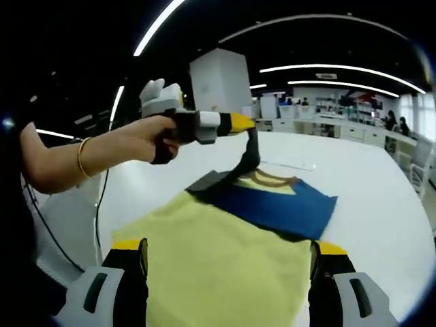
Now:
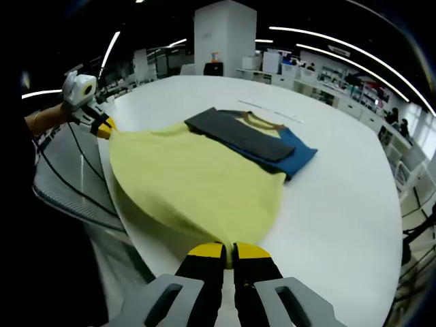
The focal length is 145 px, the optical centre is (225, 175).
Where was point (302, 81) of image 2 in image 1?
[301, 119]
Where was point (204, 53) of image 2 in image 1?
[205, 108]
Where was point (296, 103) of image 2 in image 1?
[302, 146]
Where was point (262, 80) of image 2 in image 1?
[264, 127]
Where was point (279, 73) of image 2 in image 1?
[278, 116]
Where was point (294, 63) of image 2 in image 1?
[290, 103]
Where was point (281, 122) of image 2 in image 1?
[291, 175]
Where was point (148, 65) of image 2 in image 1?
hidden
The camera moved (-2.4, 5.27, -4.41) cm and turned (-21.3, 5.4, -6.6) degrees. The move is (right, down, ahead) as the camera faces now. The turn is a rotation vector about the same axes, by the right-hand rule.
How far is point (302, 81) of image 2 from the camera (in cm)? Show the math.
In image 1: (301, 119)
Lens distortion: too large to triangulate
Estimated depth ≈ 170.3 cm
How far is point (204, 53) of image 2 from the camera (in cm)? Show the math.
In image 1: (205, 108)
Lens distortion: too large to triangulate
Estimated depth ≈ 228.5 cm
